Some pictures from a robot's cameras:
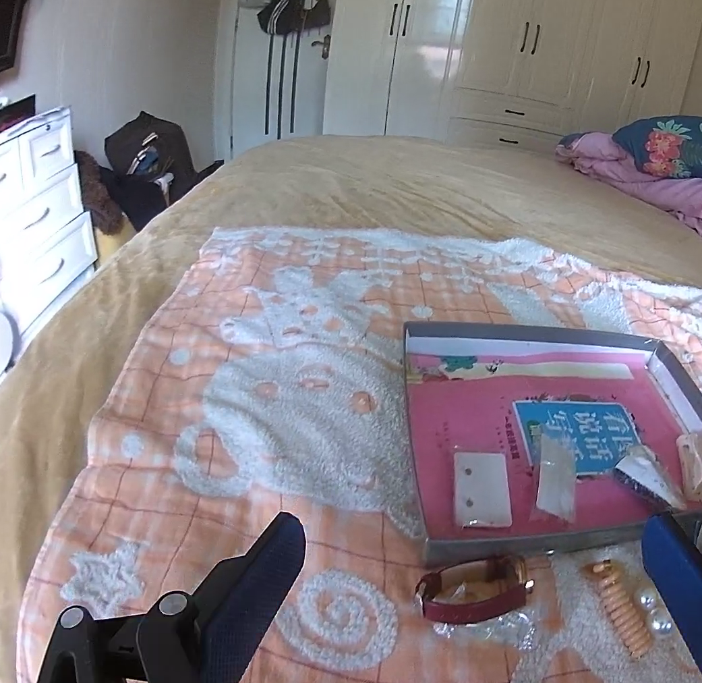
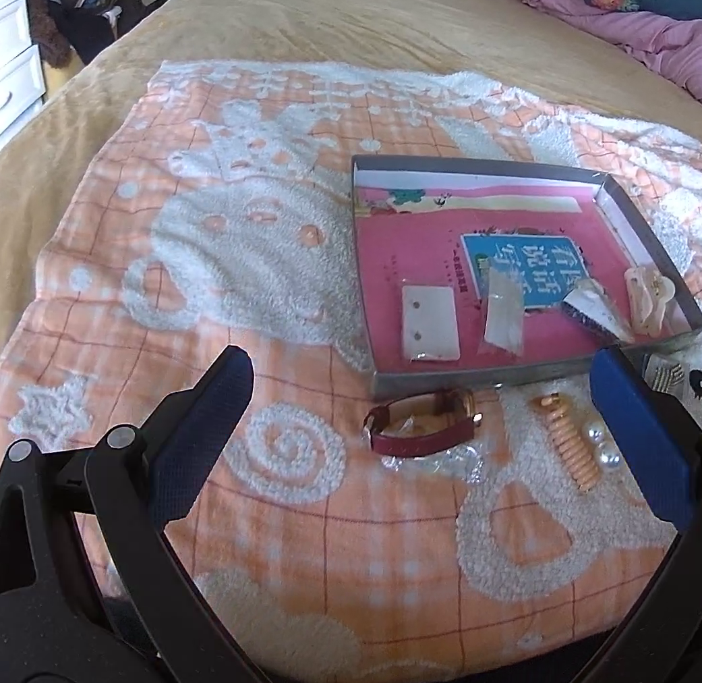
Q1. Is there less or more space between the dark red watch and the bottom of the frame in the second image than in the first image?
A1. more

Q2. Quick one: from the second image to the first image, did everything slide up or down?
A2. down

